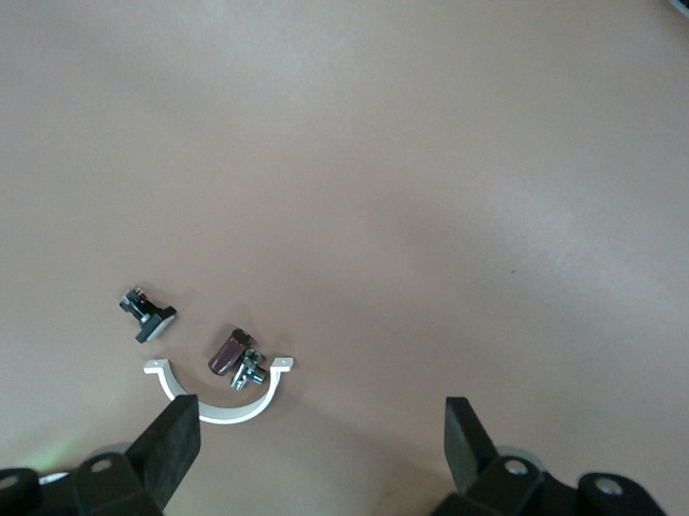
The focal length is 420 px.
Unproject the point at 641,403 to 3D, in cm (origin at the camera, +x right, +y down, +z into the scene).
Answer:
(40.0, 19.3, 56.4)

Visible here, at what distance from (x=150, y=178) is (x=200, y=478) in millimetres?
453

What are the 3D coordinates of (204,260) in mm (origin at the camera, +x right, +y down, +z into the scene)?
(-180, -2, 523)

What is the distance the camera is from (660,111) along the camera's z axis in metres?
0.45

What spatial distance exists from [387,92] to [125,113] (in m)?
0.30

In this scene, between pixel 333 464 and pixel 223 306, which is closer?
pixel 223 306

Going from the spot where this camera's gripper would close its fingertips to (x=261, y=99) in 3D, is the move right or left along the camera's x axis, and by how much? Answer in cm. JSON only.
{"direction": "left", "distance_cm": 8.6}

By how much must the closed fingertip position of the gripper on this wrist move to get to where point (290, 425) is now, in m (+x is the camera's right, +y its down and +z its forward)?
(-0.072, 0.171, 0.431)

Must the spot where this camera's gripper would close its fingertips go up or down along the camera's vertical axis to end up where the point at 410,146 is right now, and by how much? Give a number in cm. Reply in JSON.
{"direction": "up", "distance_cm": 19.3}

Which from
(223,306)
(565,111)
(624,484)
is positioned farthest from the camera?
(223,306)

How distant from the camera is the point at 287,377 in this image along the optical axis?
1.873 feet

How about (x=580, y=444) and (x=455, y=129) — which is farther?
(x=580, y=444)

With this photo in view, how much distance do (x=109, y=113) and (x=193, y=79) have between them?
0.11 m

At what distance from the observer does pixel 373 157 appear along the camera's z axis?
0.48 meters

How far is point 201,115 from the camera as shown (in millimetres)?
468

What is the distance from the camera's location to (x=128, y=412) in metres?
0.60

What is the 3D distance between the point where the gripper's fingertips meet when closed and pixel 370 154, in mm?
364

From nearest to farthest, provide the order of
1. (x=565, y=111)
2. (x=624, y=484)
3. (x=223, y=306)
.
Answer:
1. (x=624, y=484)
2. (x=565, y=111)
3. (x=223, y=306)

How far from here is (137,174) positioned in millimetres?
492

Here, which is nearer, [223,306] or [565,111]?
[565,111]

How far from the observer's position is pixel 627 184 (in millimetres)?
475

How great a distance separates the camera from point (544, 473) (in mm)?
105

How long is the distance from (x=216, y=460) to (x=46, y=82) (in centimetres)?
54.2

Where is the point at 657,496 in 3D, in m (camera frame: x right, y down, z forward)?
(0.455, 0.344, 0.611)

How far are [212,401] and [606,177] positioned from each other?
580mm

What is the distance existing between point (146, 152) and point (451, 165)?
0.35 metres

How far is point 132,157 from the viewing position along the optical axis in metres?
0.49
